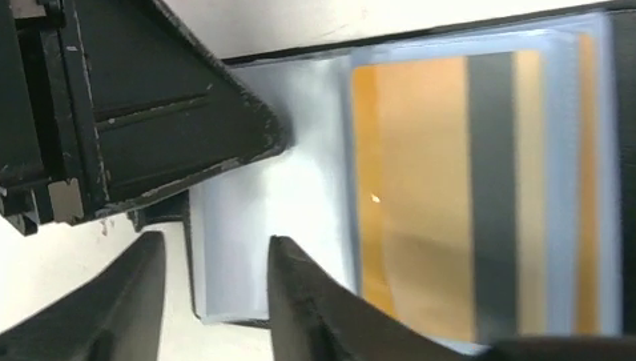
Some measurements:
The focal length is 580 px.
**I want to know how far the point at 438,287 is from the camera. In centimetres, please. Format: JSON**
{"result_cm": 19.0}

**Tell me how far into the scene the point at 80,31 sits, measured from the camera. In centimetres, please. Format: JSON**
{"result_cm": 14.3}

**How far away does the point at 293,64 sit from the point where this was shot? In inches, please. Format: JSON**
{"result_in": 8.2}

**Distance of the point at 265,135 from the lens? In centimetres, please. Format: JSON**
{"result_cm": 19.4}

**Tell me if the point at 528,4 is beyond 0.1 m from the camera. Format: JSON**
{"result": true}

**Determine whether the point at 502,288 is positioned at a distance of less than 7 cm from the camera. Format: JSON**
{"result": false}

